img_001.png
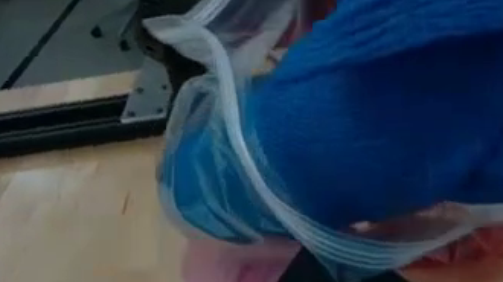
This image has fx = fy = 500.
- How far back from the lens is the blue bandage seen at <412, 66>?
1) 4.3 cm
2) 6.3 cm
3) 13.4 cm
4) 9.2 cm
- 4) 9.2 cm
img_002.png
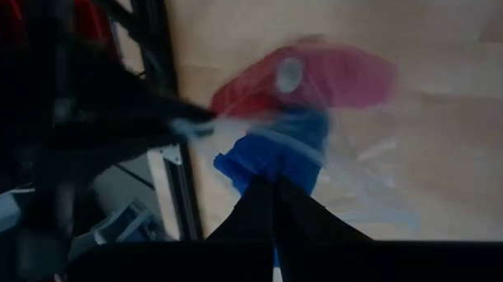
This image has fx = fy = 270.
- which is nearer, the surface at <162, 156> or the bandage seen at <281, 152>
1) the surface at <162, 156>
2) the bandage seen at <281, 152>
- 2) the bandage seen at <281, 152>
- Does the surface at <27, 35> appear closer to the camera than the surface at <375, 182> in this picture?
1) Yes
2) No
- 1) Yes
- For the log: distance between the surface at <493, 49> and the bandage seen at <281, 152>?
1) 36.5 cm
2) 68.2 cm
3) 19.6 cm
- 3) 19.6 cm
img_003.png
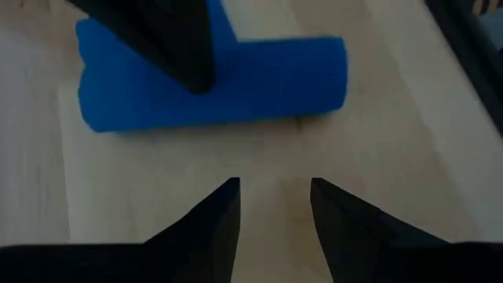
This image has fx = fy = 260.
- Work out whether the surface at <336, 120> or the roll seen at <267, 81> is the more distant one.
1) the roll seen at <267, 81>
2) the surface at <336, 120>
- 2) the surface at <336, 120>
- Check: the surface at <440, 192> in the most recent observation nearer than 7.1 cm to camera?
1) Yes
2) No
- 2) No
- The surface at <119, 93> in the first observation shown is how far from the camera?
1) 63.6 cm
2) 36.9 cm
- 1) 63.6 cm
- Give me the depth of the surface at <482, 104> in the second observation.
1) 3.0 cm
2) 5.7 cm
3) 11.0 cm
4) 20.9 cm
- 4) 20.9 cm
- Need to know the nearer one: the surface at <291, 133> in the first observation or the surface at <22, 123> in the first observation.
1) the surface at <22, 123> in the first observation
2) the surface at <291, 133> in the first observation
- 2) the surface at <291, 133> in the first observation
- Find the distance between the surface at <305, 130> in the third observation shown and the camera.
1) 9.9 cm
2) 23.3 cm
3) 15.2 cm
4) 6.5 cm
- 3) 15.2 cm
